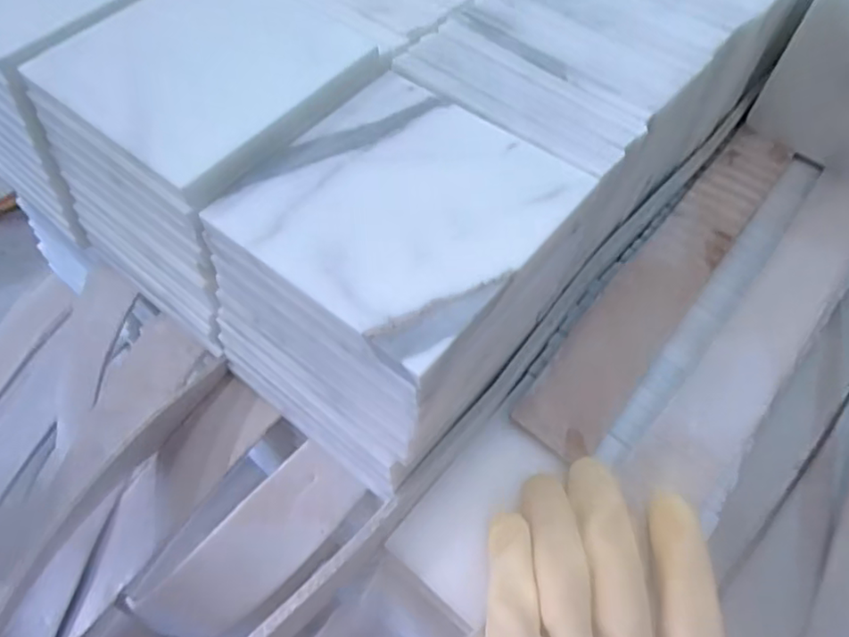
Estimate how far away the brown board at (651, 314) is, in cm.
32.0
